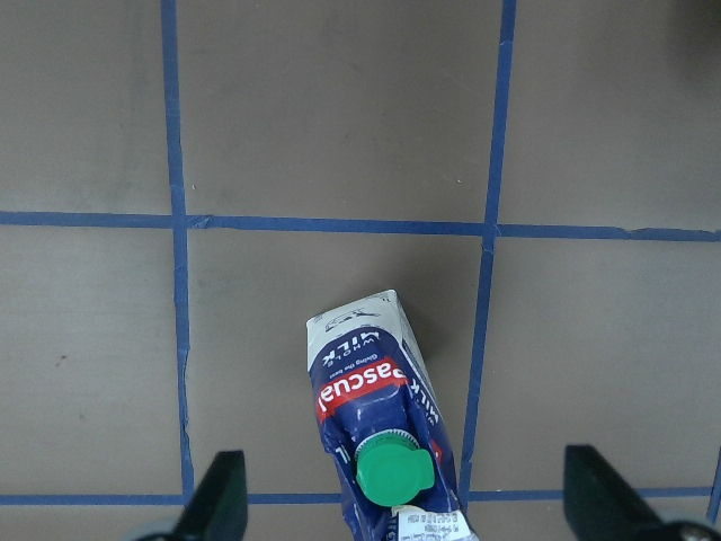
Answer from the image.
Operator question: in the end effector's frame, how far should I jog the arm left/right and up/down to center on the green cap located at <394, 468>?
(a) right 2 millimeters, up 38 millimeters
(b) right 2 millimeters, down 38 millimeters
b
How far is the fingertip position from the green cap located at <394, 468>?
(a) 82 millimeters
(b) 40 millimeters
a
